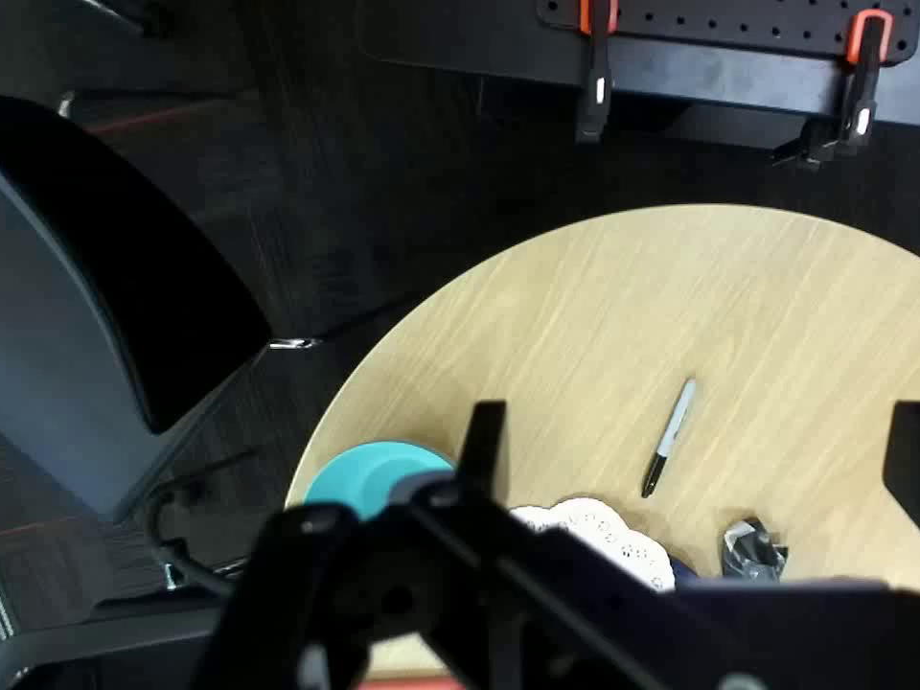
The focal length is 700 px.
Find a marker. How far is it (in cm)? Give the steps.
Pixel: (687, 389)
Endpoints: (644, 496), (694, 379)
Span in pixels = sqrt((694 - 644)**2 + (496 - 379)**2) = 127 px
Actual span ~ 13.4 cm
Depth = focal length * actual span / span in pixels = 700 * 13.4 / 127 = 73.9 cm
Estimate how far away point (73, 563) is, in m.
1.48
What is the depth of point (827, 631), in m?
0.09
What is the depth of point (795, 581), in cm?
76.8
